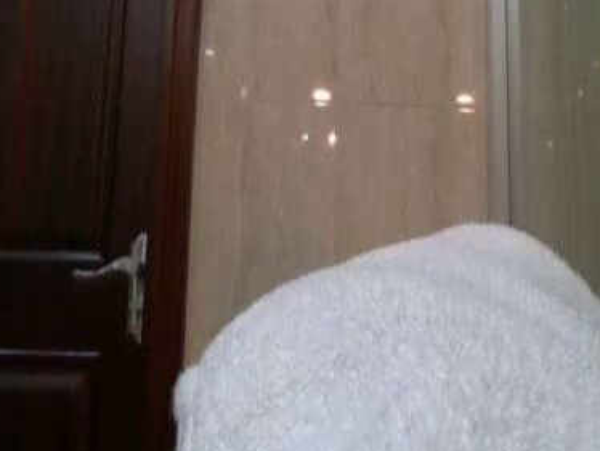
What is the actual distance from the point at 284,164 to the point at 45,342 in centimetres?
50.0

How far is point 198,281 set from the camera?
873 mm

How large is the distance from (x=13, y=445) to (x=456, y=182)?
84.2 centimetres

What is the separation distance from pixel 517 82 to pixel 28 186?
2.924ft

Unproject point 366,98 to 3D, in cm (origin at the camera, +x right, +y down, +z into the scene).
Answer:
(11.5, -16.1, 87.2)

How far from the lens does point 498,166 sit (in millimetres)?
804

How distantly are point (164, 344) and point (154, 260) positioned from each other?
102 millimetres

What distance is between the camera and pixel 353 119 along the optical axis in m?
0.870

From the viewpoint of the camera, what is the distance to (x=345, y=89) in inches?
34.59

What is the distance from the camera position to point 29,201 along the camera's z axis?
102.9 centimetres

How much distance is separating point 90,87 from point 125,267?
0.273 m

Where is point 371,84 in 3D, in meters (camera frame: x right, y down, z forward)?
(0.124, -0.180, 0.874)

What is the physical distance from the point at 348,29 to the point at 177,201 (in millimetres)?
361

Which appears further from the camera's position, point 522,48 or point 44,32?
point 44,32

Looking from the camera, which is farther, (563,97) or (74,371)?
(74,371)

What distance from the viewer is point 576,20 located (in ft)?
2.640

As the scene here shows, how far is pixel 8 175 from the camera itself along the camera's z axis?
1039 millimetres

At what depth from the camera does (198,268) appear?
0.875 metres

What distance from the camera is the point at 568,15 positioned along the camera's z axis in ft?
2.693

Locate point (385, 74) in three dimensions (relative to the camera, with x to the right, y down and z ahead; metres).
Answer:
(0.148, -0.193, 0.873)
